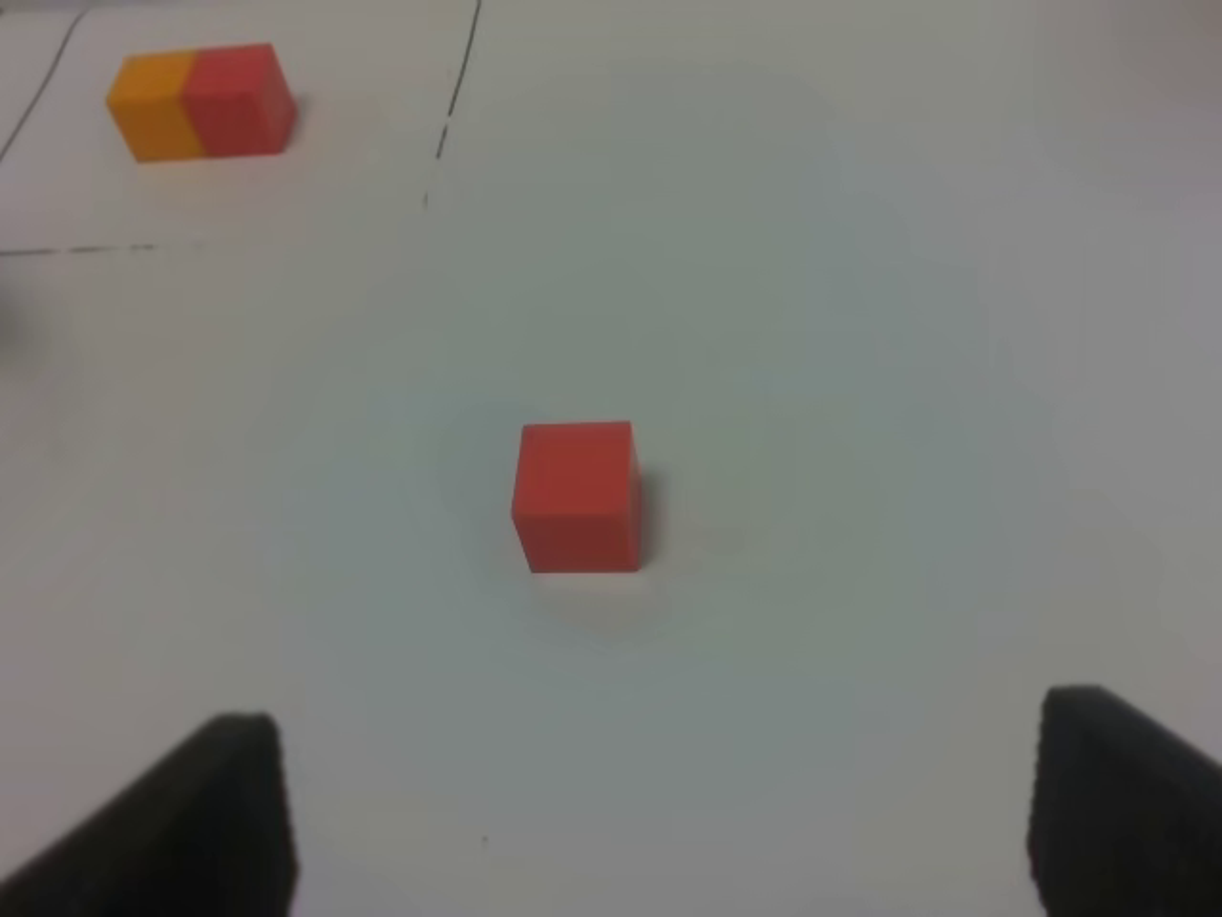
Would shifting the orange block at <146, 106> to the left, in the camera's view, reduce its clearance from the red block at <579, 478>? no
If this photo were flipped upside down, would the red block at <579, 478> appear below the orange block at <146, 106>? no
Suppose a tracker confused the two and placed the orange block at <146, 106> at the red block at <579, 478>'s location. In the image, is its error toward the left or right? right
